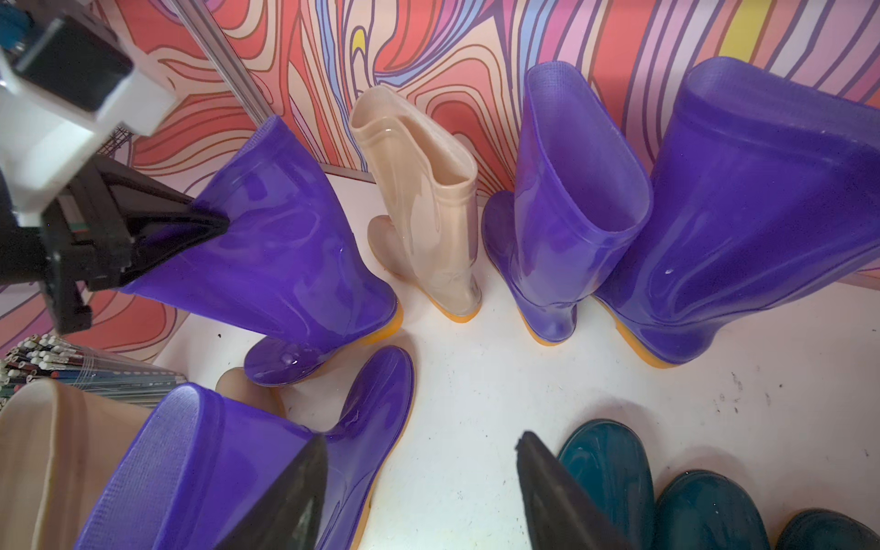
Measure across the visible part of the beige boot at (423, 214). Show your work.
Actual size: about 25.7 cm
Edges: (406, 100), (438, 308)
Size in pixels = sqrt((438 - 406)^2 + (308 - 100)^2) = 210 px
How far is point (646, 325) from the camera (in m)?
0.326
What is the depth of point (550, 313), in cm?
34.0
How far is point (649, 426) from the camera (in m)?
0.345
